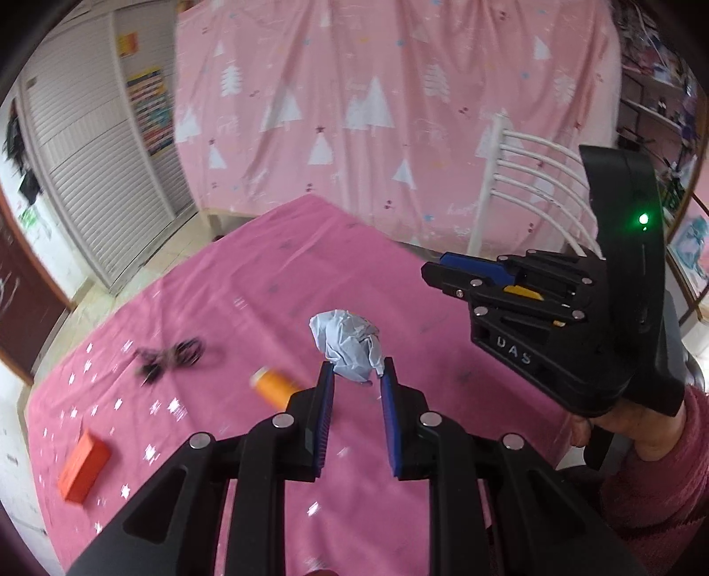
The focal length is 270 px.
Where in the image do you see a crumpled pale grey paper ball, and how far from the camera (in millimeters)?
[348, 348], 107 millimeters

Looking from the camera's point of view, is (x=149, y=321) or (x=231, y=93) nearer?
(x=149, y=321)

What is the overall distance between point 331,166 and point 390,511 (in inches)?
44.54

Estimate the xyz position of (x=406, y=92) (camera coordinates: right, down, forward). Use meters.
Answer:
(0.177, -0.738, 0.737)

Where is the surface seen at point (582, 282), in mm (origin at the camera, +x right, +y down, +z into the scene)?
(136, -12, 122)

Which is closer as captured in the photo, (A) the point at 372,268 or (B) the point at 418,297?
(B) the point at 418,297

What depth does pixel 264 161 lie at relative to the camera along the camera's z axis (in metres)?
1.07

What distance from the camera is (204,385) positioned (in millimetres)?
186

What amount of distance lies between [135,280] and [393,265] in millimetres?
1966

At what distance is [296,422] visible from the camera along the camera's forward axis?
0.08 metres

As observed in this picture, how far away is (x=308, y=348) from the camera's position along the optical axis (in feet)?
0.67

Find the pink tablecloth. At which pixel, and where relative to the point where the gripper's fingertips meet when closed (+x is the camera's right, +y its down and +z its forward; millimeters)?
(248, 284), offset (-106, -52, 123)

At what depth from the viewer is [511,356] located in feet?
0.37

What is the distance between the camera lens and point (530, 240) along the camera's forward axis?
866 millimetres

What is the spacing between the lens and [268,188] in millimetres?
1165

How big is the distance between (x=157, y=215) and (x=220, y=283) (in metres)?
1.96

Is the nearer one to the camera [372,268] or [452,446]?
[452,446]

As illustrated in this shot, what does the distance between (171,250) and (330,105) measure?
1479 mm

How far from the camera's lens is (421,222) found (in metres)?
1.01
